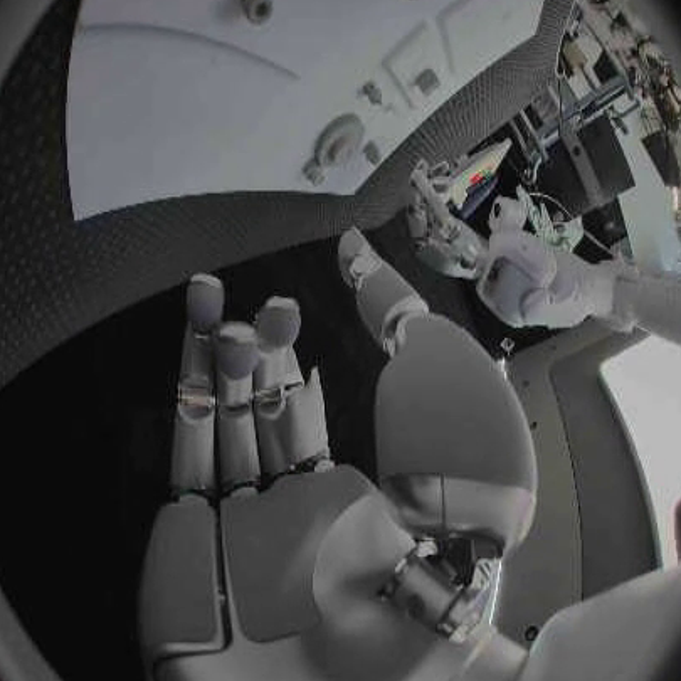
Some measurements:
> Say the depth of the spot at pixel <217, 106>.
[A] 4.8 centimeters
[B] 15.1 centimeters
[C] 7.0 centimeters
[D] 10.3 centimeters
[D]
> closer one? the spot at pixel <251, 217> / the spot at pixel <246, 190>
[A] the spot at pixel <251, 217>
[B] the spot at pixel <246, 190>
[B]
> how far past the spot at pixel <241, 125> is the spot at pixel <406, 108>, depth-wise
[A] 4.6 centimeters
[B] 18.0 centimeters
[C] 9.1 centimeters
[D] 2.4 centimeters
[C]
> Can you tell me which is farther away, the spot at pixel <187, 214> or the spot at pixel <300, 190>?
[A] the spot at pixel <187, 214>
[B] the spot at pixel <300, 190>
[B]
